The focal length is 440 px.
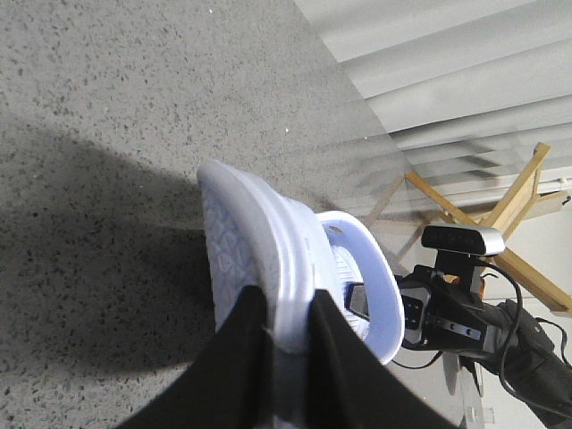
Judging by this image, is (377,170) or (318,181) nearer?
(318,181)

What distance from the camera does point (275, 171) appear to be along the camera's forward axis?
38.9 centimetres

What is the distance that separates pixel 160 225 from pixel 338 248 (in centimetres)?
11.9

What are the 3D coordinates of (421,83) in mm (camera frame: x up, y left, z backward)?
(181, -216, -708)

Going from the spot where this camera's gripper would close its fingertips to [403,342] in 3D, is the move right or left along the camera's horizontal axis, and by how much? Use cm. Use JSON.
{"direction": "right", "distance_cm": 10.0}

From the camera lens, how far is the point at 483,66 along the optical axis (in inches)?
26.34

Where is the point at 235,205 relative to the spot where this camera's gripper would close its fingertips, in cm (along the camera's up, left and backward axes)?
(3.1, 1.4, -0.6)

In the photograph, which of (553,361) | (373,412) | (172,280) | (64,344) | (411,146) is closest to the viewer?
(373,412)

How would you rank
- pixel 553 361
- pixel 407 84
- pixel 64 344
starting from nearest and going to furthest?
pixel 64 344, pixel 553 361, pixel 407 84

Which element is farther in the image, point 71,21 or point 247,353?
point 71,21

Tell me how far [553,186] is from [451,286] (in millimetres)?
1064

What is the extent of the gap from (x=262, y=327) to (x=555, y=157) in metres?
1.160

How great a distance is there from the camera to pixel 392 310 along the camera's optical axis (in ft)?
0.979

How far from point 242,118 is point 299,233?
0.245m

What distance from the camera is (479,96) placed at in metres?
0.749

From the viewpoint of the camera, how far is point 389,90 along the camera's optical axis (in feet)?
2.339

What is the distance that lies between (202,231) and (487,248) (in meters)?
0.251

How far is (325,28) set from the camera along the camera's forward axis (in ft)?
1.789

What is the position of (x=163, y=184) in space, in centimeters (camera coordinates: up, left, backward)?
(0.7, 7.0, -25.1)

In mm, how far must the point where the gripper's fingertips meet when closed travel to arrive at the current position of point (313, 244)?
29

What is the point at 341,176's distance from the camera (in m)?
0.565

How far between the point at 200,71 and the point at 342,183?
0.993ft

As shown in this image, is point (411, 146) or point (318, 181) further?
point (411, 146)

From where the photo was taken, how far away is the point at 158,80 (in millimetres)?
259

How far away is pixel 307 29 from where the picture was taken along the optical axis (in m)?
0.519

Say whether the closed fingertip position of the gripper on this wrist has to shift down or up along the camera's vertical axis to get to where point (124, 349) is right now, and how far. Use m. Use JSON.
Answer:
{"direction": "down", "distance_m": 0.039}

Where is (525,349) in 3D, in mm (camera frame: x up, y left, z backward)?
(-150, -235, -438)
